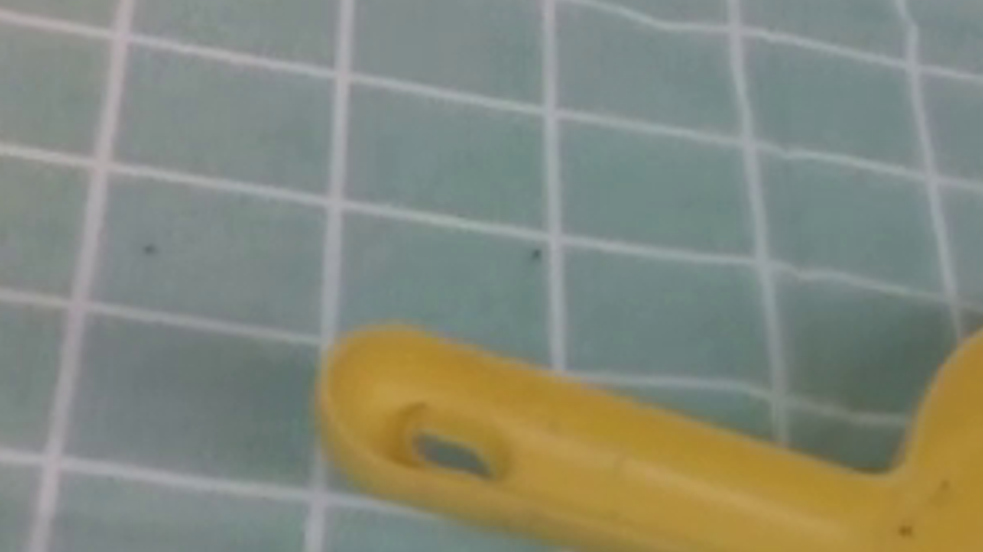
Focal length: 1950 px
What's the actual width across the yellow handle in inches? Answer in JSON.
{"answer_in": 1.1}
